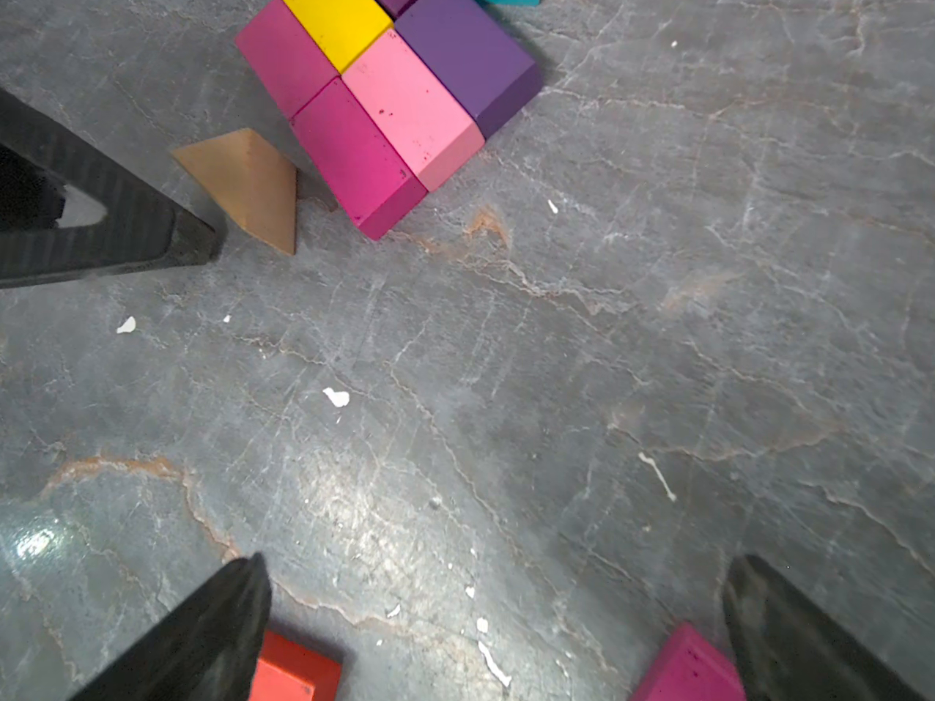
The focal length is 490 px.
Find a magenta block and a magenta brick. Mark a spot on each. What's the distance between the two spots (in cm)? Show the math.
Magenta block: at (692, 690), depth ≈ 12.3 cm
Magenta brick: at (357, 155), depth ≈ 19.2 cm
Gap in the image plane ≈ 17.7 cm
Depth gap = 19.2 − 12.3 = 6.9 cm
Distance = √(gap in the image plane² + depth gap²) = √(17.7² + 6.9²) = 19.0 cm
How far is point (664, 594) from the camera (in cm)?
14.2
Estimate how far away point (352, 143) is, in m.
0.195
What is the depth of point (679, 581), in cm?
14.2
